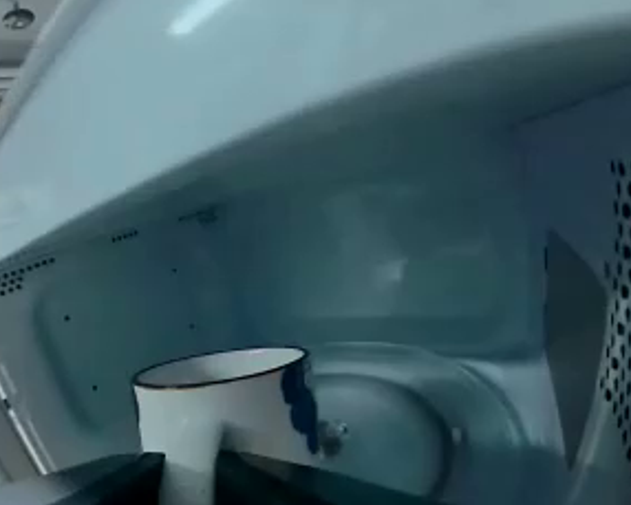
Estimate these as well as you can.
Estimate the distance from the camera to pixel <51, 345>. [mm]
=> approx. 185 mm
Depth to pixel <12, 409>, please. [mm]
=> approx. 147 mm
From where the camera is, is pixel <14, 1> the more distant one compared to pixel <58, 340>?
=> yes
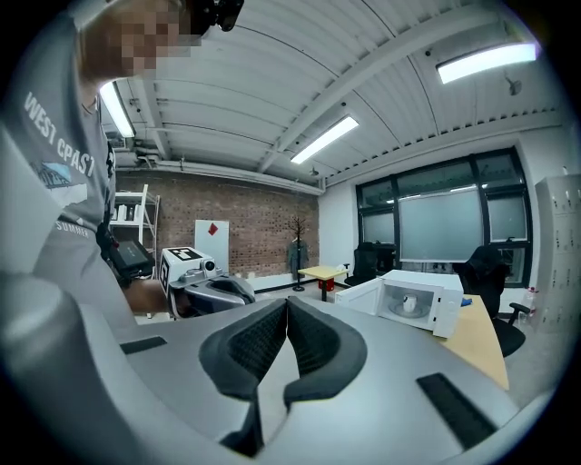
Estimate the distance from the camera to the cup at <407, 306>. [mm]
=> approx. 604 mm
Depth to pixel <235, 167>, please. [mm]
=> approx. 3034 mm
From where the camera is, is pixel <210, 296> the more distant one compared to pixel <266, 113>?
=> no
